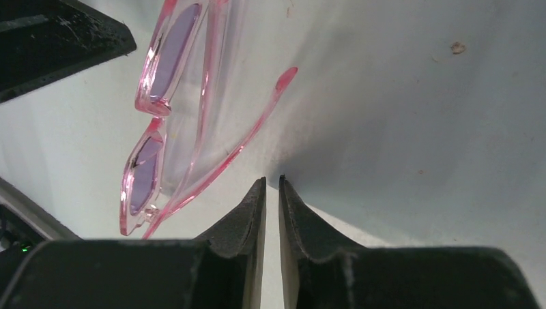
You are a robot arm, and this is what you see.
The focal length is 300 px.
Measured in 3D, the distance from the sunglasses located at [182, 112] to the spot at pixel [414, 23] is 0.13 m.
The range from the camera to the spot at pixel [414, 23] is 0.10 m.
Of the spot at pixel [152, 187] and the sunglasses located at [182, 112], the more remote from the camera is the spot at pixel [152, 187].
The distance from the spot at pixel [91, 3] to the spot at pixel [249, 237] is 0.19 m.
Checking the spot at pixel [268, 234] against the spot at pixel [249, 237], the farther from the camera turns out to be the spot at pixel [268, 234].
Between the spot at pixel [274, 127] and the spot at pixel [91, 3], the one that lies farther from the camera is the spot at pixel [91, 3].
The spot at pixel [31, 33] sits 0.12 m from the camera.
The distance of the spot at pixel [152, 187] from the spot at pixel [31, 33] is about 0.12 m.
